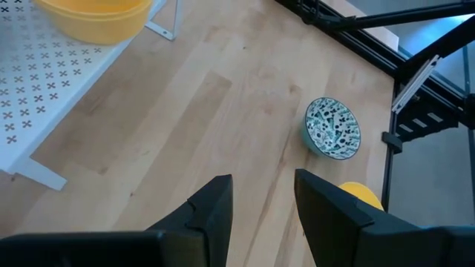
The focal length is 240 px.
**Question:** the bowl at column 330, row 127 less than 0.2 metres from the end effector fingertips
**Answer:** no

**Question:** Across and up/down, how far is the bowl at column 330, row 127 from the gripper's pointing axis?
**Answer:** right by 0.171 metres and down by 0.092 metres

